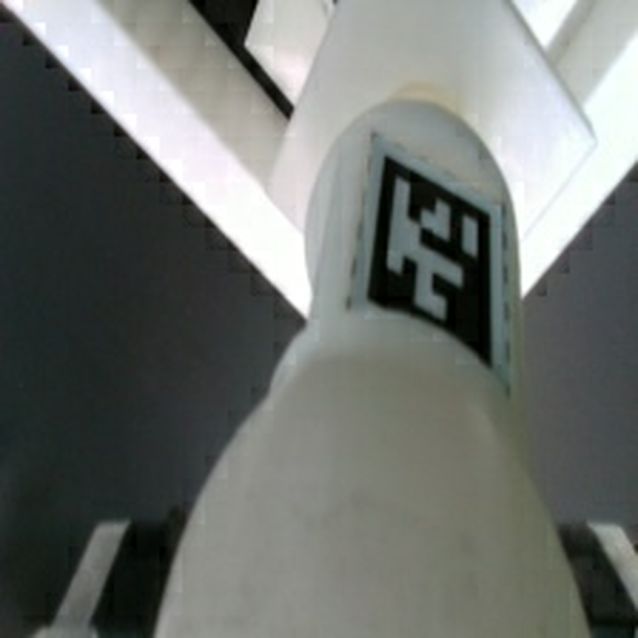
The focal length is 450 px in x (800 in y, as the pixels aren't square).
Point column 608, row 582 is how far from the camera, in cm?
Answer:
I'd estimate 8.2 centimeters.
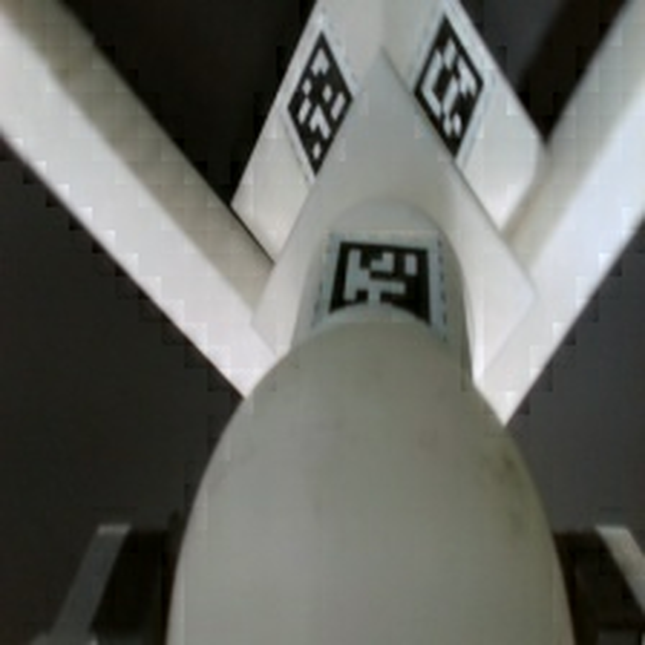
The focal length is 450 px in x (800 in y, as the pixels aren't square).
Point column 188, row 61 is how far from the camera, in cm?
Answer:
I'd estimate 17.4 centimeters.
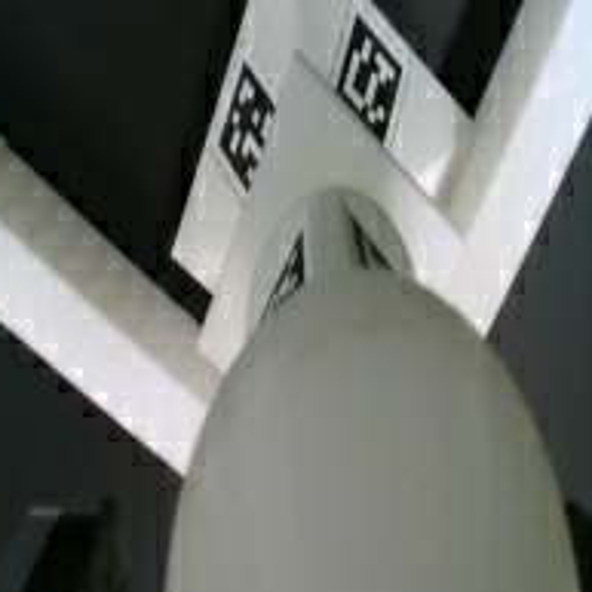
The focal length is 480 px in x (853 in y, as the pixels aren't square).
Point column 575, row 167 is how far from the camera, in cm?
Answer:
I'd estimate 19.2 centimeters.
